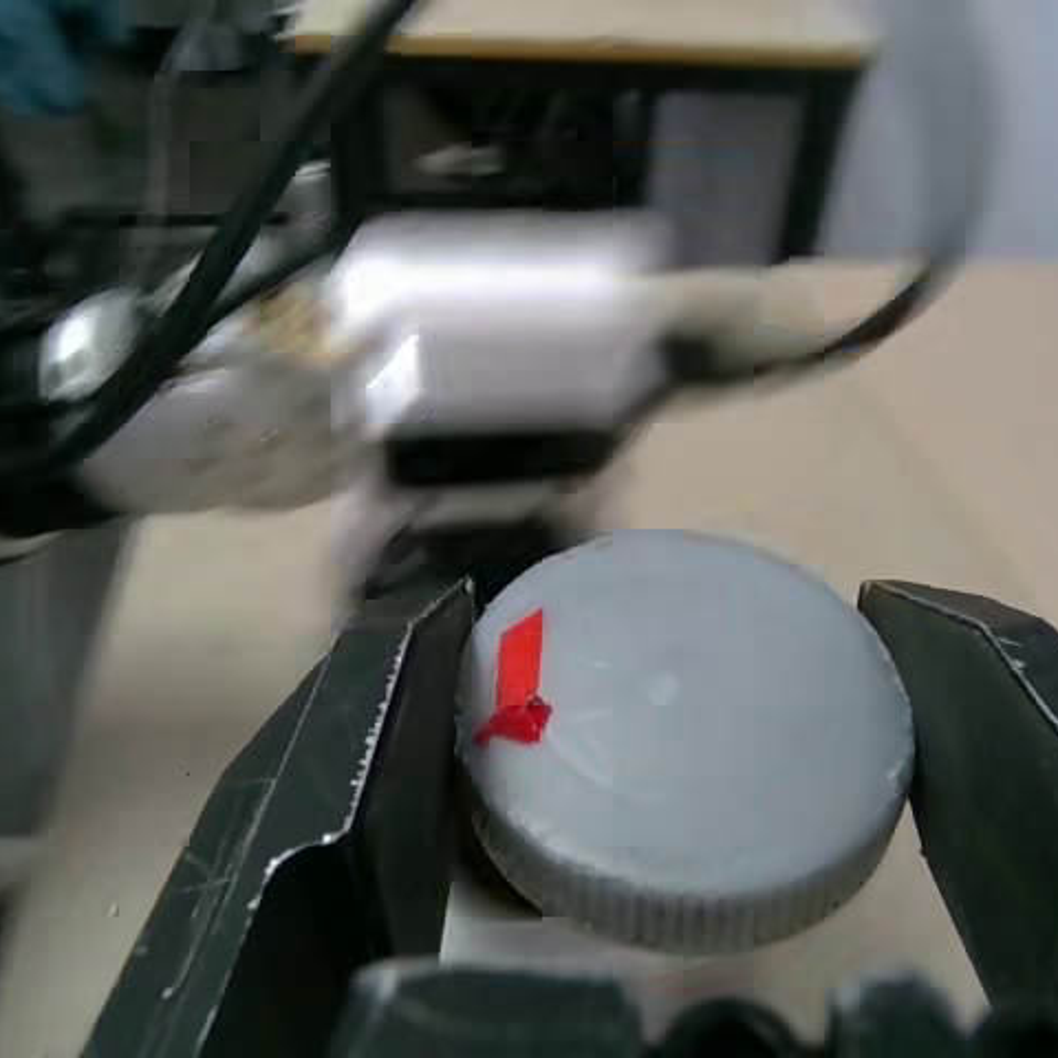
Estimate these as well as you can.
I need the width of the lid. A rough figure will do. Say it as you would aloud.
four centimetres
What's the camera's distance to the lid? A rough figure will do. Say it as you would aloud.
eight centimetres
